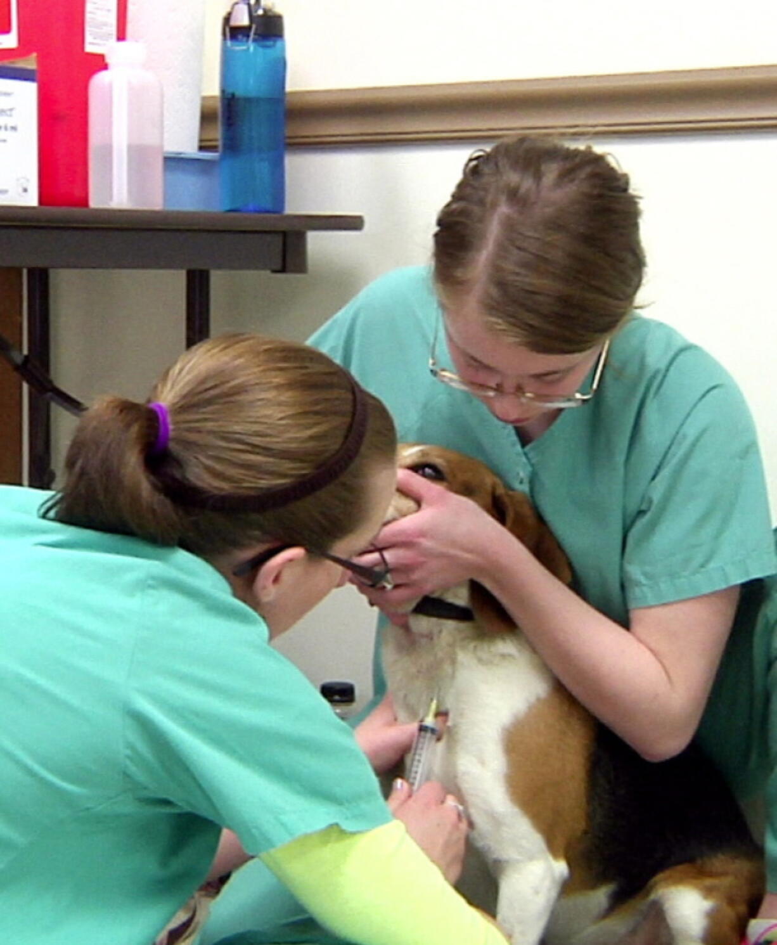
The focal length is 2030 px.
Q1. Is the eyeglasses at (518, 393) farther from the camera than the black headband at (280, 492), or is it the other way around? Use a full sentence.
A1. Comparing how far the eyeglasses at (518, 393) and the black headband at (280, 492) are from the camera, the farther is the eyeglasses.

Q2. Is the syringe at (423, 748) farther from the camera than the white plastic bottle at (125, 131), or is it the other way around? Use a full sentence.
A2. Comparing how far the syringe at (423, 748) and the white plastic bottle at (125, 131) are from the camera, the farther is the white plastic bottle.

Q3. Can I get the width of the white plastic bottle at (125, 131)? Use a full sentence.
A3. The real width of the white plastic bottle at (125, 131) is roughly 0.07 metres.

